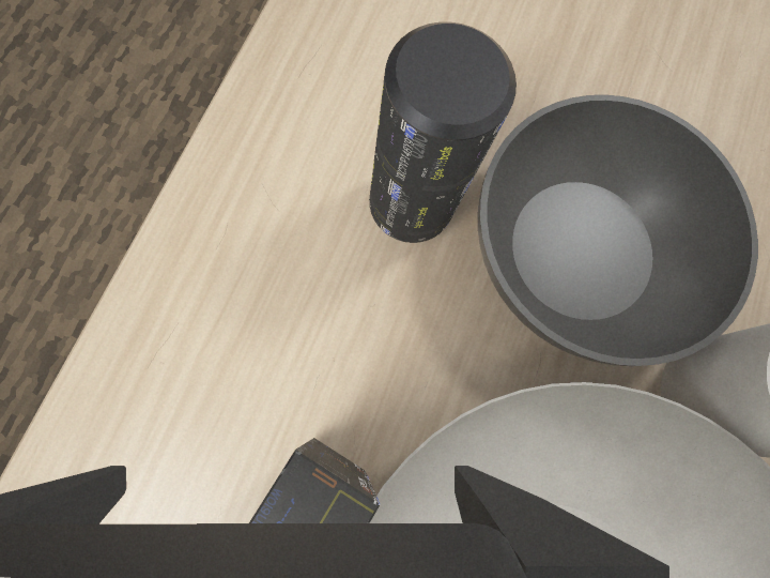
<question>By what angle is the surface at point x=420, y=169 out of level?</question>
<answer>Around 90 deg.</answer>
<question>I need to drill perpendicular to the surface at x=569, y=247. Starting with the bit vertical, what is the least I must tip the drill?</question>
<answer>Around 0 deg.</answer>
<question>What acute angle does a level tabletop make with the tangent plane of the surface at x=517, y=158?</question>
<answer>Around 60 deg.</answer>
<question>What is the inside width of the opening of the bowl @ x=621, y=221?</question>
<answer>Around 148 mm.</answer>
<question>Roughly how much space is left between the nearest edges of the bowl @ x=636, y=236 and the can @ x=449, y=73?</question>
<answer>Around 7 mm.</answer>
